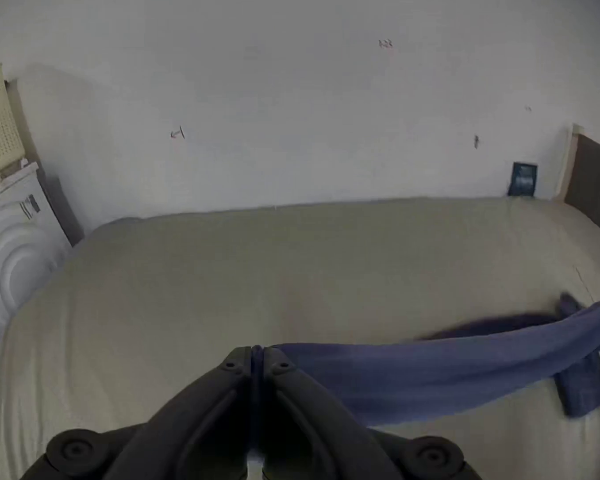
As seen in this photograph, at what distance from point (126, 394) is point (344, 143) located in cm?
77.4

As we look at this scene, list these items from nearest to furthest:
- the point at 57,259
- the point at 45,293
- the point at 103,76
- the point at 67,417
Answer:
the point at 67,417 → the point at 45,293 → the point at 103,76 → the point at 57,259

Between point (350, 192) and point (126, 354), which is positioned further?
point (350, 192)

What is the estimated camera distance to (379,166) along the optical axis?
0.738m

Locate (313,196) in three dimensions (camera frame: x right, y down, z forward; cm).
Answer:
(4.3, -13.7, 78.9)

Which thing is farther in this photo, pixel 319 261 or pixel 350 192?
pixel 350 192

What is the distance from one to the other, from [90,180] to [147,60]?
1.662 ft

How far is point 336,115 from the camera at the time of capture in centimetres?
65.2

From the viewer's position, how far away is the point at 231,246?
1.914 feet

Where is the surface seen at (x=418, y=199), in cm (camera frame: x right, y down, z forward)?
(37.3, -12.5, 73.3)

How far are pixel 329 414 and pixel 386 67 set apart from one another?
77.4cm

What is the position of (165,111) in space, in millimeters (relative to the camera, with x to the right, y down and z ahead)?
(-385, -392, 612)

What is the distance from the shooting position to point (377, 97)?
624 millimetres

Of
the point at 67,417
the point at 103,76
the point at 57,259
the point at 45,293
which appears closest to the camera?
the point at 67,417

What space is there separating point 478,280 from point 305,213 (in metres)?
0.471

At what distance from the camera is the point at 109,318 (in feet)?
1.255

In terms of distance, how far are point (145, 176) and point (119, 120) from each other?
21.7 centimetres

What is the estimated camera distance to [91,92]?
1.737 ft

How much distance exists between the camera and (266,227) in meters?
0.647

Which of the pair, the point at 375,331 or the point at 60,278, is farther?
the point at 60,278

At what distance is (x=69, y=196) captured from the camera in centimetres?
73.0

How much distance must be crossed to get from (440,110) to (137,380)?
3.198 feet

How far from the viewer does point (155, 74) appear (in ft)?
1.781
